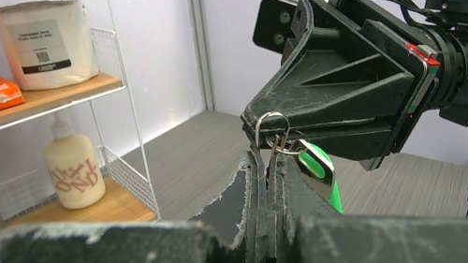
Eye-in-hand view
Prompt: Estimate the actual length of the bottle seen at <72, 163>. (Unit: centimeters)
Response: Somewhere around 16.3 cm.

Prompt: checking depth order, the green key seen at <320, 167> or the bottle seen at <72, 163> nearer the camera?
Response: The green key is closer to the camera.

